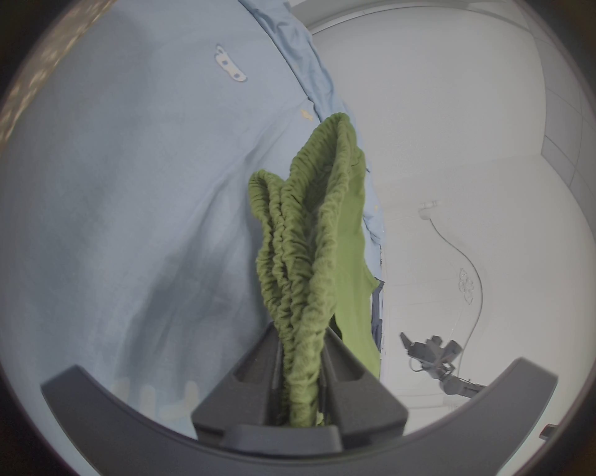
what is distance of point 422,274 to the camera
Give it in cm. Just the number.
86.4
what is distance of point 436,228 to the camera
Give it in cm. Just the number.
96.0
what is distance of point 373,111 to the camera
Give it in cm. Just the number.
104.6
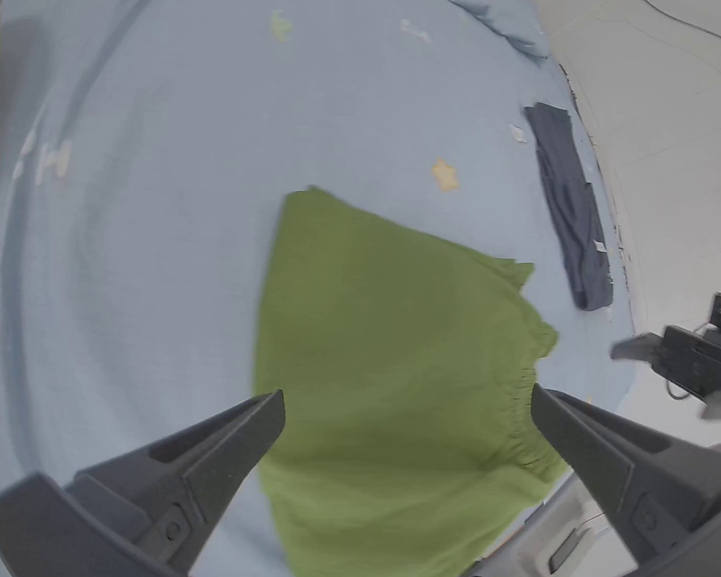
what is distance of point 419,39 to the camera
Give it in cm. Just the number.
27.6
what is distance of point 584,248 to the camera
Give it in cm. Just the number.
36.8
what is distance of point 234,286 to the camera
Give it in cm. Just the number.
16.2
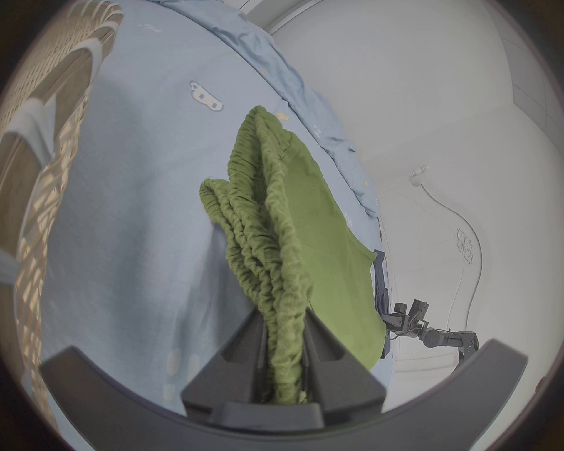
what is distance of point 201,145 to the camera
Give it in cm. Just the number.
11.7
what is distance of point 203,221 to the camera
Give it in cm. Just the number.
10.1
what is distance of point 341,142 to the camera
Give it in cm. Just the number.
50.7
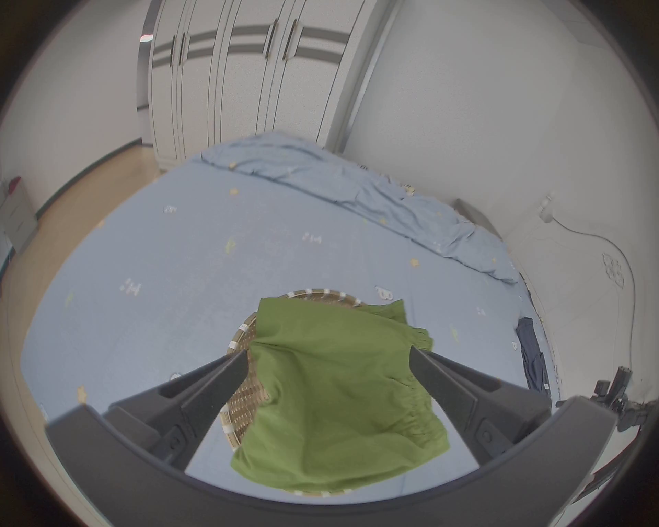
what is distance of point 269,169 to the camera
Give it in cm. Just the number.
57.7
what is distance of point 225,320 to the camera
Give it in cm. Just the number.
27.2
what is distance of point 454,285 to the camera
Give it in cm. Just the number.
52.3
